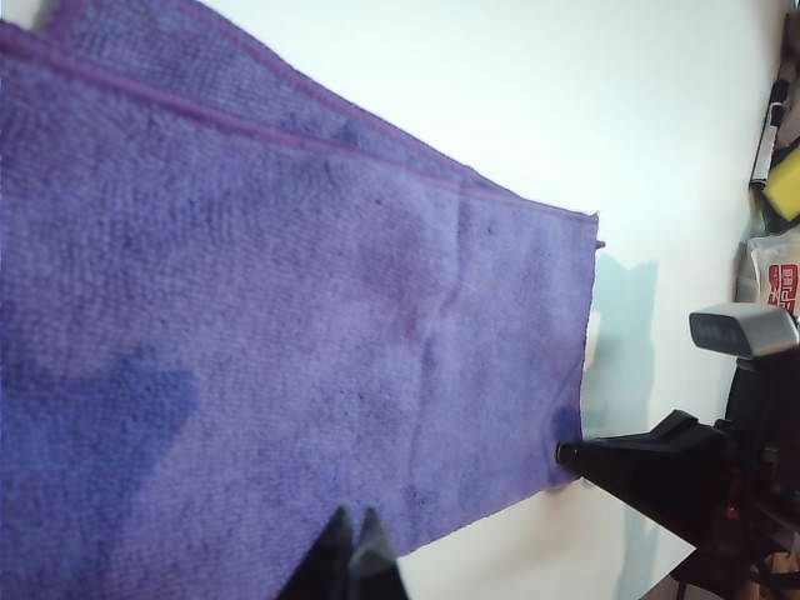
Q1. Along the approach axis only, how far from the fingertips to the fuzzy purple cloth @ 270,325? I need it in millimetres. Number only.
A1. 60

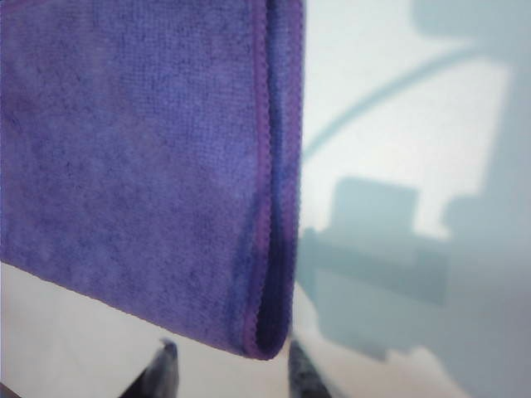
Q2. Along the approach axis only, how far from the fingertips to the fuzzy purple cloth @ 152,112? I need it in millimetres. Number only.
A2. 83

